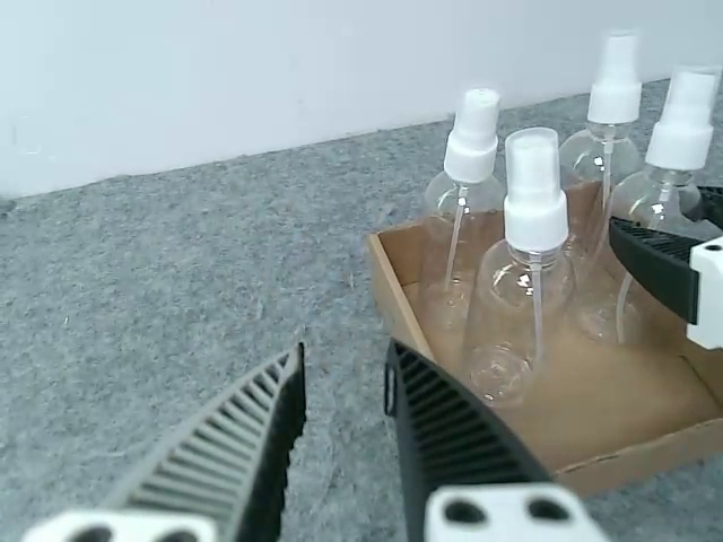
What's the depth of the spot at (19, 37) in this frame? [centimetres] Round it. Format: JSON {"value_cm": 43}
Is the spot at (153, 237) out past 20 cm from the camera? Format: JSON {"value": true}
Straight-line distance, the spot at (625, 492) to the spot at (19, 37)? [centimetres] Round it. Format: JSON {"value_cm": 56}
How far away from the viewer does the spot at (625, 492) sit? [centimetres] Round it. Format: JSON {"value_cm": 27}
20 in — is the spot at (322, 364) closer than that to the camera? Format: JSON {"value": true}
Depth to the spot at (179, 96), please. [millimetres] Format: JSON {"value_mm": 494}
